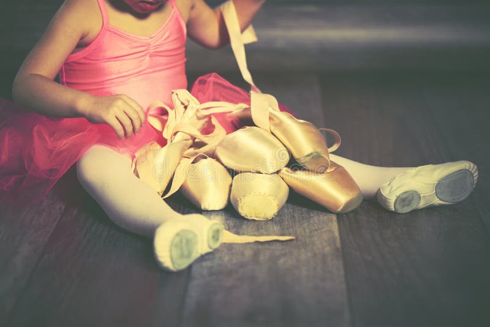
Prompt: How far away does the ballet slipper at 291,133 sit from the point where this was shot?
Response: approximately 57.3 in

